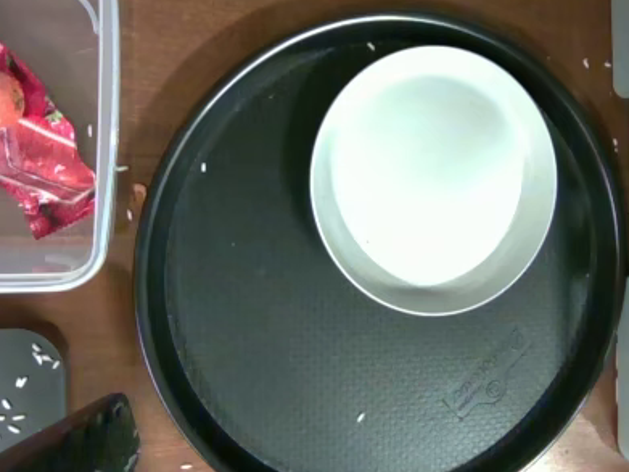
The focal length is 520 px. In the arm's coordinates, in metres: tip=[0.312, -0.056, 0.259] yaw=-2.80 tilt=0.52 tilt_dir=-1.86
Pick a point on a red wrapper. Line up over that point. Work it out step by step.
Red wrapper: pixel (26, 153)
Going straight down, the gripper lands at: (263, 265)
Error right in the picture ≈ -0.132 m
Error up in the picture ≈ 0.067 m
Picture right, in the arm's axes = (cos(yaw), sin(yaw)) = (cos(-2.80), sin(-2.80)) = (-0.942, -0.335)
Picture up, in the arm's axes = (-sin(yaw), cos(yaw)) = (0.335, -0.942)
Move = error right × picture right + error up × picture up = -0.132 × (-0.942, -0.335) + 0.067 × (0.335, -0.942) = (0.147, -0.019) m
Goal = tip + move = (0.312, -0.056) + (0.147, -0.019) = (0.459, -0.075) m
Length of the move = √(0.147² + (-0.019)²) = 0.148 m
Already lined up (within 0.02 m)? 0.148 ≥ 0.02, so no
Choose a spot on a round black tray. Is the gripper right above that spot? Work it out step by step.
Round black tray: pixel (362, 409)
Going straight down, the gripper lands at: (263, 265)
Error right in the picture ≈ 0.070 m
Error up in the picture ≈ -0.107 m
Picture right, in the arm's axes = (cos(yaw), sin(yaw)) = (cos(-2.80), sin(-2.80)) = (-0.942, -0.335)
Picture up, in the arm's axes = (-sin(yaw), cos(yaw)) = (0.335, -0.942)
Move = error right × picture right + error up × picture up = 0.070 × (-0.942, -0.335) + (-0.107) × (0.335, -0.942) = (-0.102, 0.077) m
Goal = tip + move = (0.312, -0.056) + (-0.102, 0.077) = (0.210, 0.021) m
Length of the move = √((-0.102)² + 0.077²) = 0.128 m
Lined up (within 0.02 m)? 0.128 ≥ 0.02, so no
